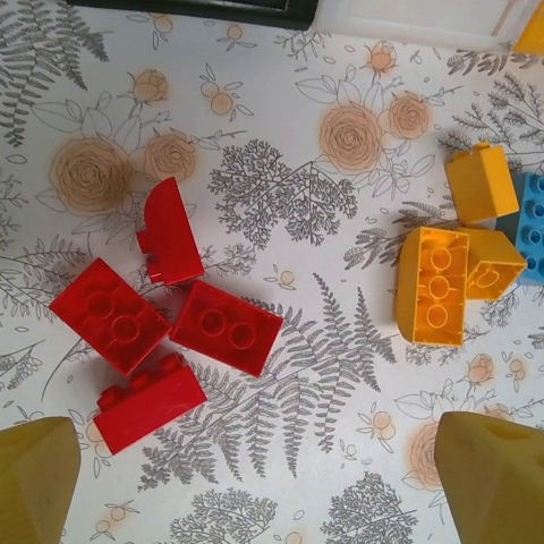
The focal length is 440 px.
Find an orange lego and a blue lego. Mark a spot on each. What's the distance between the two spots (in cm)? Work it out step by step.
Orange lego: pixel (432, 263), depth ≈ 24.3 cm
Blue lego: pixel (533, 229), depth ≈ 25.5 cm
Gap in the image plane ≈ 6.8 cm
Depth gap = 25.5 - 24.3 = 1.2 cm
Distance = sqrt(gap in the image plane^2 + depth gap^2) = sqrt(6.8^2 + 1.2^2) = 6.9 cm
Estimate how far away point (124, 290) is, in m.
0.207
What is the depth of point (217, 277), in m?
0.238
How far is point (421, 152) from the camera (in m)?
0.268
